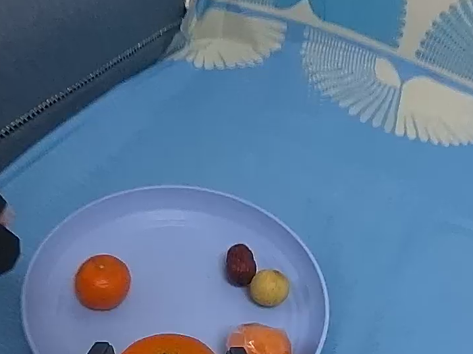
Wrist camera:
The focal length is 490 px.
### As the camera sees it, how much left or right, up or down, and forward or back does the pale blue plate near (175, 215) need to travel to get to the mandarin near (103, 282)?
0.046m to the left; 0.046m down; 0.067m back.

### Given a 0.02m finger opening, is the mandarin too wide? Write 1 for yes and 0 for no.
1

